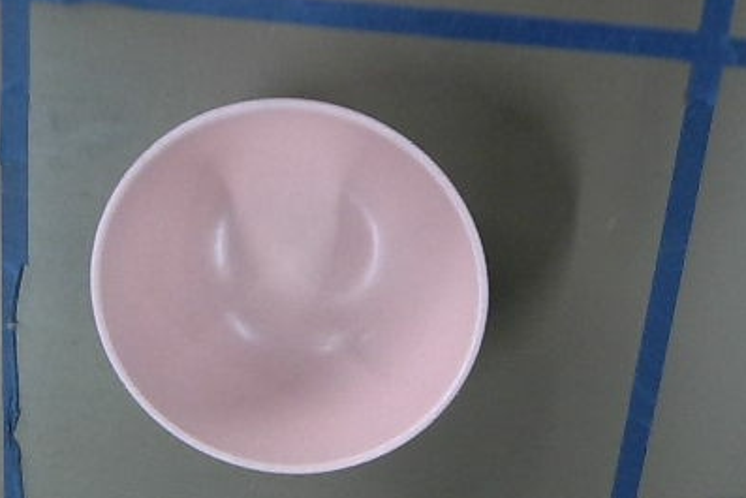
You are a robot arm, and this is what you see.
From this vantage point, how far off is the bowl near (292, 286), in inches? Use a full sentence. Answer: Judging by eye, the bowl near (292, 286) is 12.5 in from the camera.
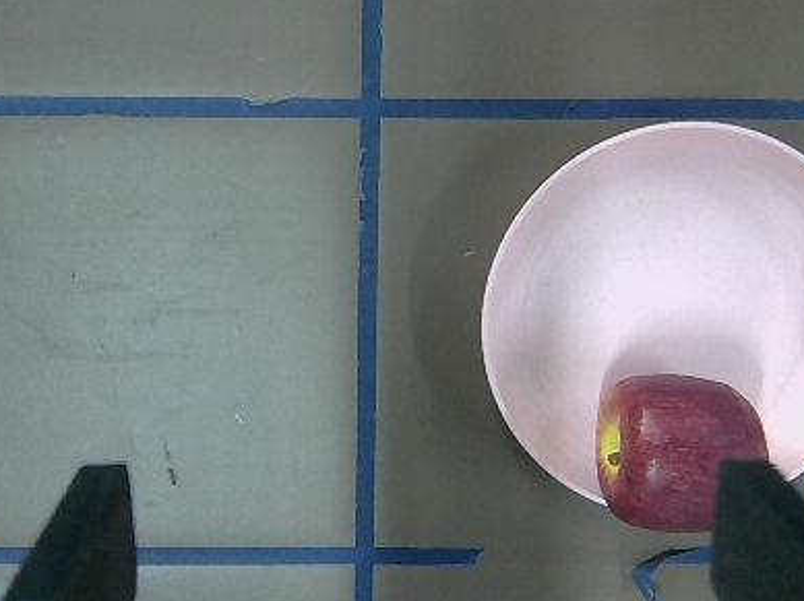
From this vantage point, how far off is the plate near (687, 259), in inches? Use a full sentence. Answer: Judging by eye, the plate near (687, 259) is 19.4 in from the camera.
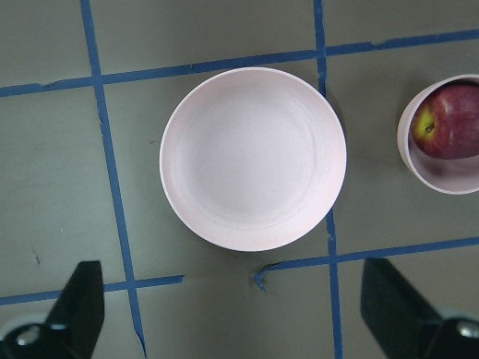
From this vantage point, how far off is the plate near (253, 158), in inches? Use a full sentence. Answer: Judging by eye, the plate near (253, 158) is 18.9 in from the camera.
